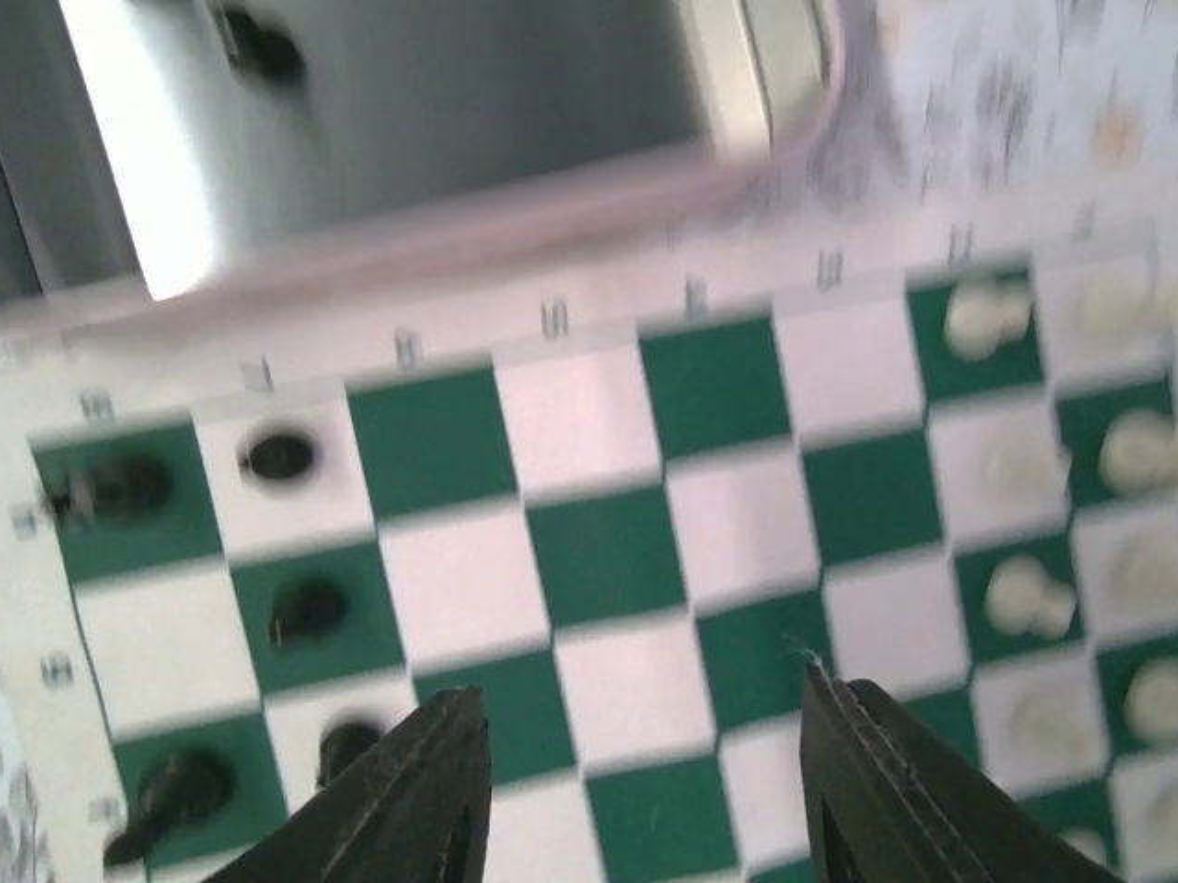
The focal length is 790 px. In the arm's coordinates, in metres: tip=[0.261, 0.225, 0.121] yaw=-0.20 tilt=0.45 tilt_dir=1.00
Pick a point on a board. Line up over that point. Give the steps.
Board: pixel (639, 501)
Spot straight below the gripper: (594, 570)
Offset right in the picture: about 0.012 m
Offset up in the picture: about 0.018 m
Picture right, in the arm's axes = (cos(yaw), sin(yaw)) = (cos(-0.20), sin(-0.20)) = (0.980, -0.199)
Picture up, in the arm's axes = (-sin(yaw), cos(yaw)) = (0.199, 0.980)
Move = offset right * picture right + offset up * picture up = 0.012 * (0.980, -0.199) + 0.018 * (0.199, 0.980) = (0.015, 0.015) m
New position = tip + move = (0.261, 0.225) + (0.015, 0.015) = (0.276, 0.240) m
Length of the move = sqrt(0.015^2 + 0.015^2) = 0.021 m
Lined up to begin with (within 0.02 m)? 0.021 >= 0.02, so no
